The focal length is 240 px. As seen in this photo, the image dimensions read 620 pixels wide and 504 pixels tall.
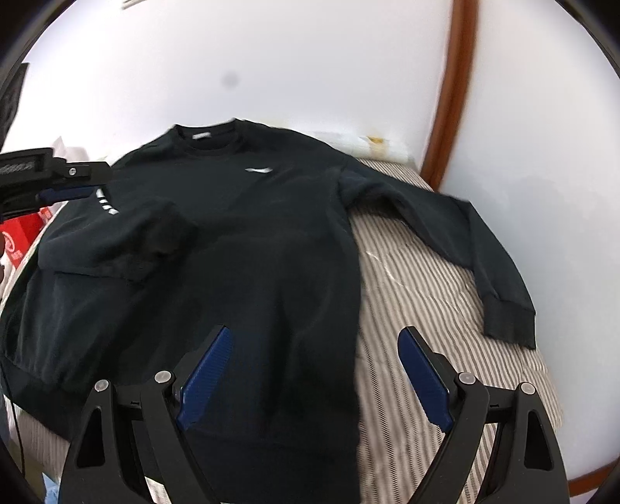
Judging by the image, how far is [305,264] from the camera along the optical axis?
0.225 metres

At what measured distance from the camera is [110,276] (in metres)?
0.182

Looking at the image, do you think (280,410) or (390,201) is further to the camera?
(390,201)

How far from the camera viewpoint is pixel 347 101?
0.454 meters

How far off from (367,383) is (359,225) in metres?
0.200

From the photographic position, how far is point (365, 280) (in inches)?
9.20

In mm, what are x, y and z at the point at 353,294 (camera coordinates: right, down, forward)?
(34, 27, 203)

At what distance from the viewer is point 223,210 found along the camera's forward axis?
0.277 m

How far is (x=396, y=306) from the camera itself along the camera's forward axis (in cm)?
21.3

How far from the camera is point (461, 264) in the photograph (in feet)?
0.865

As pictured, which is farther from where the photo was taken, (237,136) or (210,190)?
(237,136)

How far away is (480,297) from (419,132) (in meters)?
0.486

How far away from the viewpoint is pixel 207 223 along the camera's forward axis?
0.837 feet

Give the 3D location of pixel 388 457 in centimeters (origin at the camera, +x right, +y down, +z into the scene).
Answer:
(5.0, 13.3, 11.7)

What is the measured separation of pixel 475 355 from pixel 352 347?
0.128m

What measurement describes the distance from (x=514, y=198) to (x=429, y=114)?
12.86 inches

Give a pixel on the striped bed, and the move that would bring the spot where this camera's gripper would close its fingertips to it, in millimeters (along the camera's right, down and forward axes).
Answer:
[419,295], offset (106, -3, 97)

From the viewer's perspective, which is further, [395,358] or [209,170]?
[209,170]
